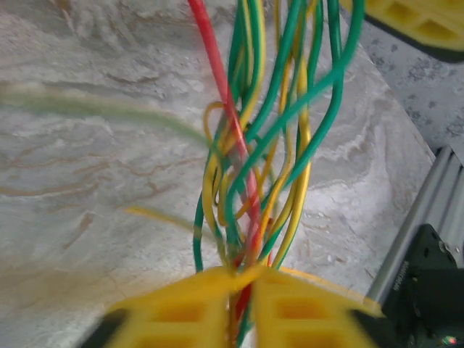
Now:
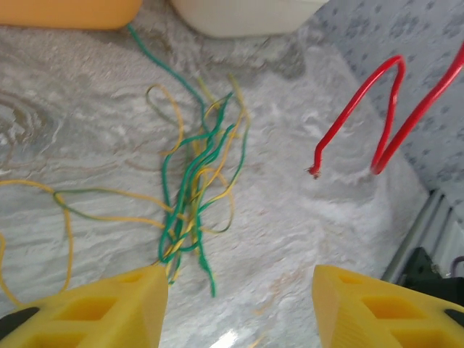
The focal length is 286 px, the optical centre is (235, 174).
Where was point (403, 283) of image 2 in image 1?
[405, 274]
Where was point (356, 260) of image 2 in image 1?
[346, 257]
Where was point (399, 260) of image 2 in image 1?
[399, 245]
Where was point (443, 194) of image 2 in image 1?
[452, 152]
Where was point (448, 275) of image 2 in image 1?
[457, 250]
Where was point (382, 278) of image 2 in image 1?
[378, 272]
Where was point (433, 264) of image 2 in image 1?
[442, 242]
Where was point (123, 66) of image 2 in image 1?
out of view
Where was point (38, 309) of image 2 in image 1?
on the gripper
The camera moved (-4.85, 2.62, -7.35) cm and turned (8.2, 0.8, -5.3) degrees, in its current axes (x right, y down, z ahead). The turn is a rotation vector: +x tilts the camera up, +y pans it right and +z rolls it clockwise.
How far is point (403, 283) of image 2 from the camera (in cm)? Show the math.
Match in image 1: (405, 274)
Lens distortion: small
Corrected for the turn = (405, 274) rotated by (-8.2, -0.8, 5.3) degrees = (398, 338)
Shift in y = 338 - 283 = 55 px
Pixels from centre = 338 - 174 = 164 px
Depth = (focal length * move down - pixels from centre * move ahead) / shift = (286 * 2.62 - 164 * (-7.35)) / 55 = (749.32 - (-1205.4)) / 55 = 1954.72 / 55 = 35.5 cm
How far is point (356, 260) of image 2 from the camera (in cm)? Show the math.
Match in image 1: (346, 257)
Lens distortion: small
Corrected for the turn = (346, 257) rotated by (-8.2, -0.8, 5.3) degrees = (337, 314)
Shift in y = 314 - 260 = 54 px
Pixels from centre = 314 - 174 = 140 px
Depth = (focal length * move down - pixels from centre * move ahead) / shift = (286 * 2.62 - 140 * (-7.35)) / 54 = (749.32 - (-1029)) / 54 = 1778.32 / 54 = 32.9 cm
